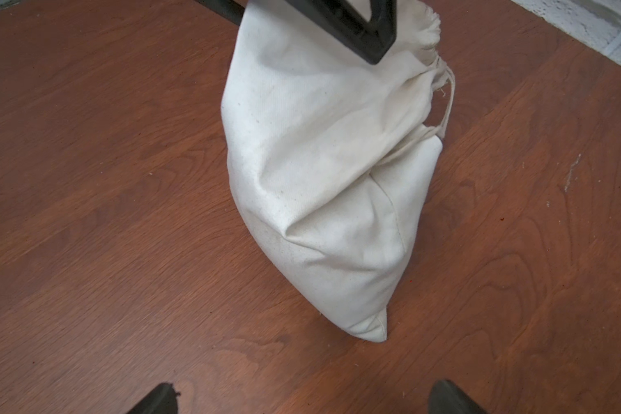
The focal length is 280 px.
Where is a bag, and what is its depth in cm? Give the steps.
Location: (332, 146)
Opposite edges: (224, 130), (430, 178)
Size in the image = √((430 - 224)² + (178 - 130)²) = 212 px
True size ≈ 11.8 cm
Distance from the camera = focal length · true size / size in the image = 280 · 11.8 / 212 = 15.6 cm
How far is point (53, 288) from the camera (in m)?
0.23
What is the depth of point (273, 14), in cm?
12.3
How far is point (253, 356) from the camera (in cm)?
21.3
